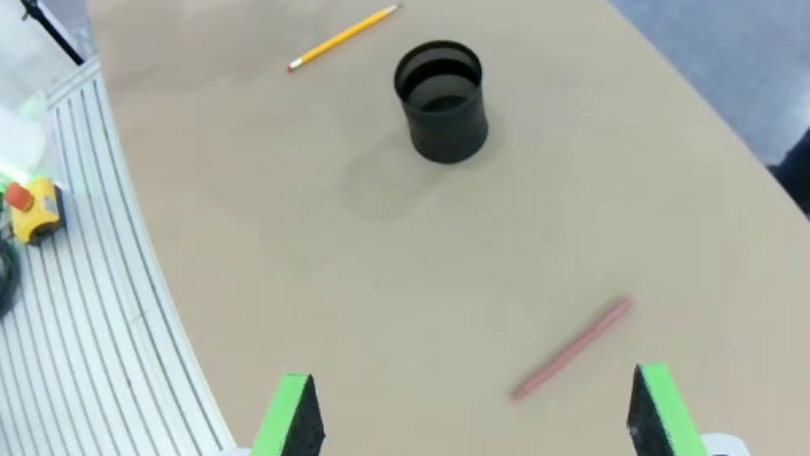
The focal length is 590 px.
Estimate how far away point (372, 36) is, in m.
0.669
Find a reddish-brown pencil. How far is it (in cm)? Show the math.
Position in the image: (570, 348)
Edge pixels: (512, 399), (630, 299)
Apparent size = √((630 - 512)² + (399 - 299)²) = 155 px
Physical size ≈ 14.1 cm
Distance = focal length × physical size / apparent size = 590 × 14.1 / 155 = 53.7 cm
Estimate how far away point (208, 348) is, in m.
0.545
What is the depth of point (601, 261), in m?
0.544
